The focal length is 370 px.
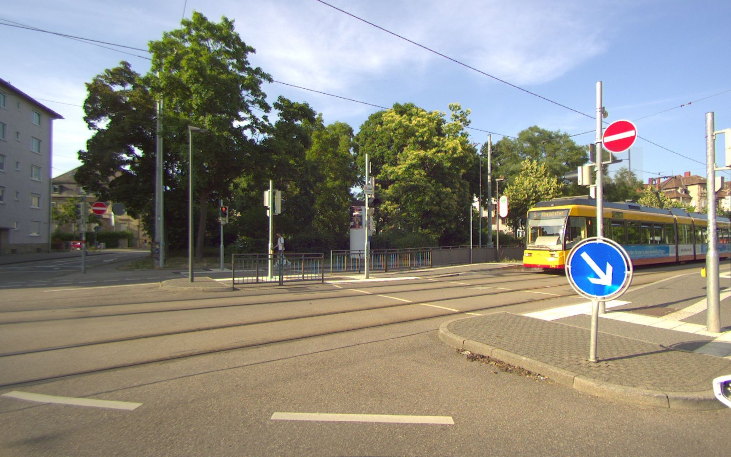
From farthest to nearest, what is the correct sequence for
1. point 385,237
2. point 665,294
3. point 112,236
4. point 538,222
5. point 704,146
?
point 112,236
point 385,237
point 538,222
point 665,294
point 704,146

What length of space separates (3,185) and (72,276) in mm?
32241

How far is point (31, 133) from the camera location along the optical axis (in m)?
40.0

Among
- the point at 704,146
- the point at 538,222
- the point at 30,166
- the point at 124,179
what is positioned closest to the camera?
the point at 704,146

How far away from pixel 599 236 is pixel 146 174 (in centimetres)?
2623

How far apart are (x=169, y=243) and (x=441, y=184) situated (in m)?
22.2

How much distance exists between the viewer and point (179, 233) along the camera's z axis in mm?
30646

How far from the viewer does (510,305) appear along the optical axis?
7.90 meters

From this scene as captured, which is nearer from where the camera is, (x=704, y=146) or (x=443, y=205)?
(x=704, y=146)

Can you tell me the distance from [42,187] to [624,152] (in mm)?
54004

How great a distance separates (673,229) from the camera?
75.8ft

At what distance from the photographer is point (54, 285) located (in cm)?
1064

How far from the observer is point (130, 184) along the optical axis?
22.5m

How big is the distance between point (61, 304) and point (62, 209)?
6826cm

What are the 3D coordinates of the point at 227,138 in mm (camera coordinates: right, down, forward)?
(-6571, -4162, 17434)

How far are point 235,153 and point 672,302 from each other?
18.4 m

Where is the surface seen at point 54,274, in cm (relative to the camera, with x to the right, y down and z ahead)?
(-1284, 170, 1535)

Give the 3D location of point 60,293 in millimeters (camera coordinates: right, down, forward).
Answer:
(-7628, 1476, 9295)

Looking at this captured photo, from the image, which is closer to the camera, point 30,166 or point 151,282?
point 151,282

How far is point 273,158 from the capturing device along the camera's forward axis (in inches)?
809

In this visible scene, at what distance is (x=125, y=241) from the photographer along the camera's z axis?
222 ft

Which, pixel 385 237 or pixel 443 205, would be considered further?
pixel 443 205

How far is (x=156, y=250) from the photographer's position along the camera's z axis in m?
19.6
